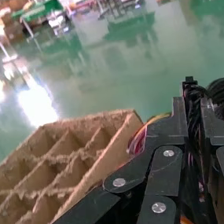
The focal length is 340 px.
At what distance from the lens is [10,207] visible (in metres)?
0.609

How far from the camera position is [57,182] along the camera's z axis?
0.590m

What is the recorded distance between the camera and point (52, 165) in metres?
0.665

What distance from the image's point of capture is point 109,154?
55.9cm

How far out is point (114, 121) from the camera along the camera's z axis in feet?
2.217
